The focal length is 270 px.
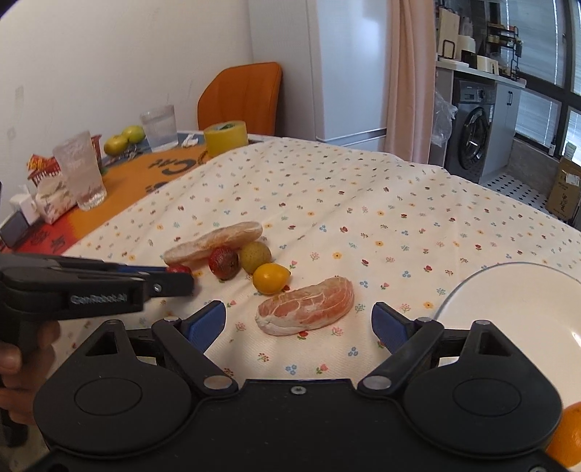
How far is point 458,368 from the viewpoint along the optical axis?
5.5 centimetres

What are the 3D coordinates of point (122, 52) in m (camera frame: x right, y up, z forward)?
(-0.757, 0.806, 0.754)

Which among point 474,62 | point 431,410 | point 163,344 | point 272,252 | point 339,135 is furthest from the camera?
point 474,62

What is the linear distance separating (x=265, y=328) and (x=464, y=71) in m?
1.583

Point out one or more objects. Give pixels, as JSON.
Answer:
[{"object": "small red fruit", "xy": [179, 269]}]

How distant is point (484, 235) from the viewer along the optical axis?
245 mm

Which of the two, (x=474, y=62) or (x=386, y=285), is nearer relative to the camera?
(x=386, y=285)

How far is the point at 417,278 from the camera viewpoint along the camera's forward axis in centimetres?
20.9

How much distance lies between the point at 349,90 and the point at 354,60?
120 millimetres

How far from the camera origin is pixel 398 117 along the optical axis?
0.998 m

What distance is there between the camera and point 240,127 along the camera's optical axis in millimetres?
446

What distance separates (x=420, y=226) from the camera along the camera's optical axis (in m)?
0.263

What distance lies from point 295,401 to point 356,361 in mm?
121

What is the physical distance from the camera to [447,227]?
258 millimetres

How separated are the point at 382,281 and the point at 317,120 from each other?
2.682ft

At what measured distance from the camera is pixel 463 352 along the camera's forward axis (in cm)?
6.4

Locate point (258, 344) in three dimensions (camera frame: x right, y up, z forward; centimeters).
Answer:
(-2.8, -7.1, 17.4)

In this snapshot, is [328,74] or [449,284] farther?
[328,74]
